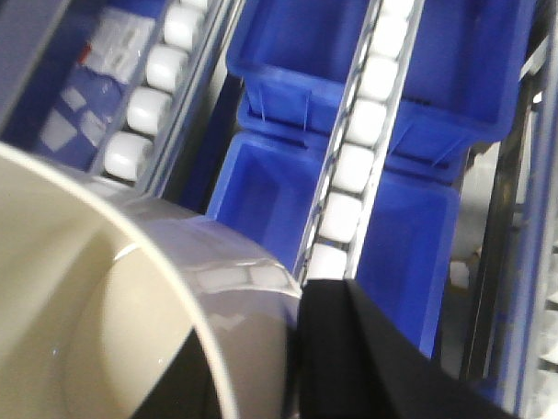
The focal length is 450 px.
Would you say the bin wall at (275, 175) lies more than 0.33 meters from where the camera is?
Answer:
yes
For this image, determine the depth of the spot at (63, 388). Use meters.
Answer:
0.163 meters
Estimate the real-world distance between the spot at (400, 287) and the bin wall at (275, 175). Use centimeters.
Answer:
27.9 centimeters
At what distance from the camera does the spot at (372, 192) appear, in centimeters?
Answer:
30.5 centimeters
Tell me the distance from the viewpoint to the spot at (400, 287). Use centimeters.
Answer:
76.8 centimeters
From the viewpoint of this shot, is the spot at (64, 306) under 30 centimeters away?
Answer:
yes
